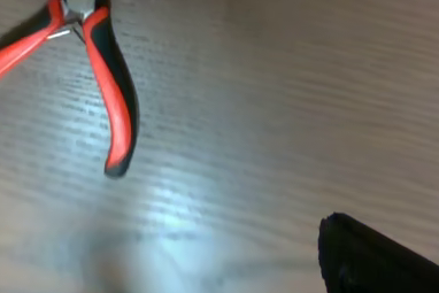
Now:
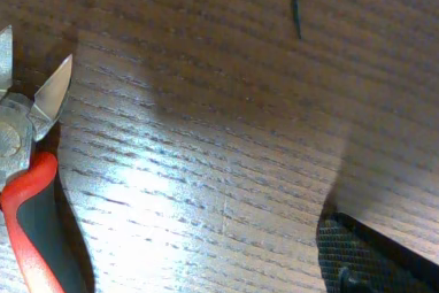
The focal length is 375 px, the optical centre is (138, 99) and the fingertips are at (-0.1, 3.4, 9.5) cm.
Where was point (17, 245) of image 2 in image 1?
[91, 51]
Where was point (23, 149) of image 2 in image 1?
[91, 0]
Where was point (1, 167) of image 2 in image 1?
[81, 10]
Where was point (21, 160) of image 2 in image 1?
[91, 4]
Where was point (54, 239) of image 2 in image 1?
[109, 51]
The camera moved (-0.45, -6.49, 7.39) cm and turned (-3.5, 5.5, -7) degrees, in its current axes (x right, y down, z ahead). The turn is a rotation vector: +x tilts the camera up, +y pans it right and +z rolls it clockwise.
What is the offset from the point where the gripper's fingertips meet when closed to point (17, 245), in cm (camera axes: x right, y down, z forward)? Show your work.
Match in image 1: (91, 51)
Lens distortion: small
With the camera's turn undone = (91, 51) rotated by (3.5, -5.5, 7) degrees = (61, 19)
Parallax in y = 19 - 245 = -226 px
Pixels from centre = 19 - 99 = -80 px
Depth = (focal length * move down - pixels from centre * move ahead) / parallax = (375 * (-6.49) - (-80) * 7.39) / (-226) = (-2433.75 - (-591.2)) / (-226) = -1842.55 / (-226) = 8.2 cm
Right of the camera = (x - centre x) * depth / focal length = (17 - 138) * 8.2 / 375 = -2.6 cm
Down from the camera = (y - centre y) * depth / focal length = (245 - 99) * 8.2 / 375 = 3.2 cm
From the fingertips = (right, down, depth) - fingertips = (-2.6, 3.2, 8.2) - (-0.1, 3.4, 9.5) = (-2.5, -0.2, -1.3) cm
Would closing now pinch that exact spot? maybe
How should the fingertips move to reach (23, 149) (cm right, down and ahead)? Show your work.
Match in image 1: (91, 0)
Lens distortion: small
With the camera's turn undone = (91, 0) rotated by (3.5, -5.5, 7) degrees = (67, -34)
Parallax in y = -34 - 149 = -183 px
Pixels from centre = -34 - 99 = -133 px
Depth = (focal length * move down - pixels from centre * move ahead) / parallax = (375 * (-6.49) - (-133) * 7.39) / (-183) = (-2433.75 - (-982.87)) / (-183) = -1450.88 / (-183) = 7.9 cm
Right of the camera = (x - centre x) * depth / focal length = (23 - 138) * 7.9 / 375 = -2.4 cm
Down from the camera = (y - centre y) * depth / focal length = (149 - 99) * 7.9 / 375 = 1.1 cm
From the fingertips = (right, down, depth) - fingertips = (-2.4, 1.1, 7.9) - (-0.1, 3.4, 9.5) = (-2.3, -2.3, -1.6) cm
Would closing now pinch that exact spot? no
